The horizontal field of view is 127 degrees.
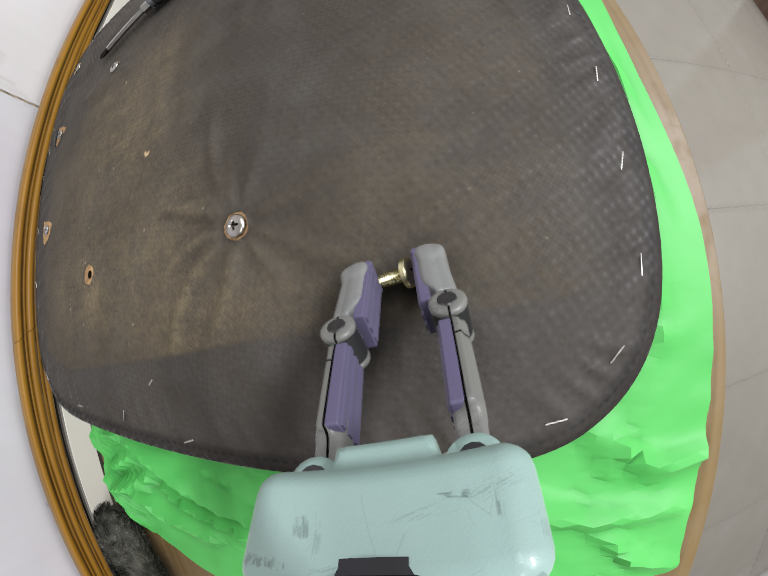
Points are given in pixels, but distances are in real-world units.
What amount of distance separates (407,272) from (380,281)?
0.046ft

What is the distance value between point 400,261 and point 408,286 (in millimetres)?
10

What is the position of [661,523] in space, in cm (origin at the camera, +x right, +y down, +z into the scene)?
(21.9, 18.6, 16.7)

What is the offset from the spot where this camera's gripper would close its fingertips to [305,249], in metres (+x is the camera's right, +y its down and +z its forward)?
(-0.042, -0.020, 0.031)

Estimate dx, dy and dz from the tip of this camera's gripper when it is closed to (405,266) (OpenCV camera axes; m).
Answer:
(0.004, -0.010, 0.006)

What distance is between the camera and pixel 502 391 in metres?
0.141

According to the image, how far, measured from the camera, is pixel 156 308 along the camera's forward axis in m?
0.181

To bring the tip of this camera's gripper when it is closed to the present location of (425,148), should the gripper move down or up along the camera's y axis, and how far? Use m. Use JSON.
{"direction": "up", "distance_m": 0.067}

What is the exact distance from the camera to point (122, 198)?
0.640 ft

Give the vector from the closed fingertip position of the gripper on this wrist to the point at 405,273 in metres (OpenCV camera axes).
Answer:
(0.004, -0.007, 0.005)

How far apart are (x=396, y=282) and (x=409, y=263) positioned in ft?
0.033

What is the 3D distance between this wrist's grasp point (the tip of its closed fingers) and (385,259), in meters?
0.029

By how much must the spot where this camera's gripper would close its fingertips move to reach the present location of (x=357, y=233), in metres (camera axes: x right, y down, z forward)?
(-0.017, -0.027, 0.028)

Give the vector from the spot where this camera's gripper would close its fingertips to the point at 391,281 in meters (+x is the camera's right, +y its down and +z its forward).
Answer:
(-0.002, -0.004, 0.012)

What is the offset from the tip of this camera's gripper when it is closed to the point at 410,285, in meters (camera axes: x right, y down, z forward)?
(0.006, -0.003, 0.007)

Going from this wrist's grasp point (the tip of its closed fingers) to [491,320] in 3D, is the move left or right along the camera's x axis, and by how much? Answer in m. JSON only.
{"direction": "right", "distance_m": 0.041}

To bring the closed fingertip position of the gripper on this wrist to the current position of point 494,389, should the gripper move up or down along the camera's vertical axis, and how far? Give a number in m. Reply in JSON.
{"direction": "down", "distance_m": 0.043}

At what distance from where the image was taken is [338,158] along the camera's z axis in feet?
0.527

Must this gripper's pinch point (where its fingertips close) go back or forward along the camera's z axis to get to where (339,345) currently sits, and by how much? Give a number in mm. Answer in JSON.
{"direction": "back", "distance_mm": 27}

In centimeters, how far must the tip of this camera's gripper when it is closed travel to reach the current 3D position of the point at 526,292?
5.8
